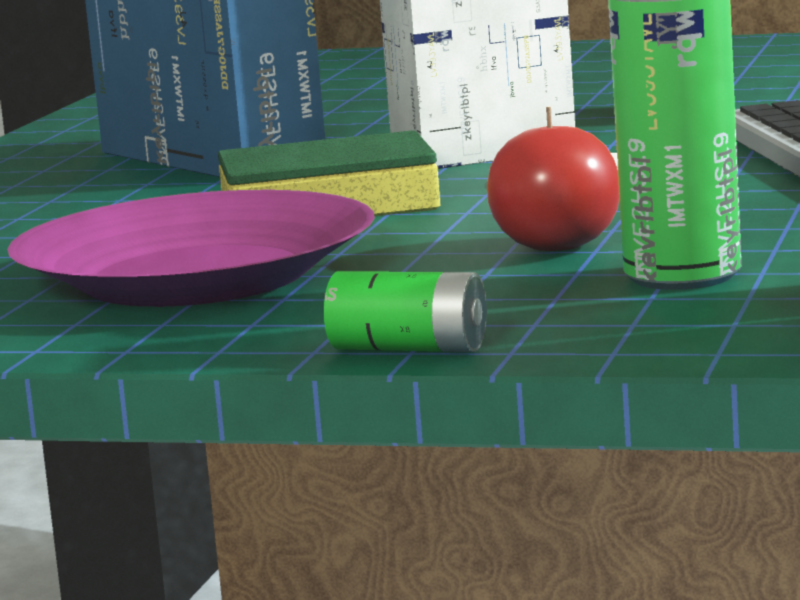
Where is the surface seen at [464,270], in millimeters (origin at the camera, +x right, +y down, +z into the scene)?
(30, -14, 1125)

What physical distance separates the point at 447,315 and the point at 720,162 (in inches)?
6.18

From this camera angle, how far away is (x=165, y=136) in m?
1.426

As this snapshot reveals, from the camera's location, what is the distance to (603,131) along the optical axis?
1432mm

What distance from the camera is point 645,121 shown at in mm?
1041

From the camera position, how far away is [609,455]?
1867 millimetres

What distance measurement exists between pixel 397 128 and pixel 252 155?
14.1cm

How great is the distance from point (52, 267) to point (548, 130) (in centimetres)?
24.5

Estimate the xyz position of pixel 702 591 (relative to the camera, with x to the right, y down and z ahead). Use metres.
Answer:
(0.238, 0.229, 1.876)

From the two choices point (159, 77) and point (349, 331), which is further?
point (159, 77)

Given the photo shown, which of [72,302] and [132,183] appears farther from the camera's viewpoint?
[132,183]

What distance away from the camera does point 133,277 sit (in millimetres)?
1066

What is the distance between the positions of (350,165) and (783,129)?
24.5 centimetres

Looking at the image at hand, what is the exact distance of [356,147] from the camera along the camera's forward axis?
1.281 metres

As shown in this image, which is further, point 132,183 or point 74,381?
point 132,183

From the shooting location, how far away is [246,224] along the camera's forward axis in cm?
120.9

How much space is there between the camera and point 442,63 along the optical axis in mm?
1347
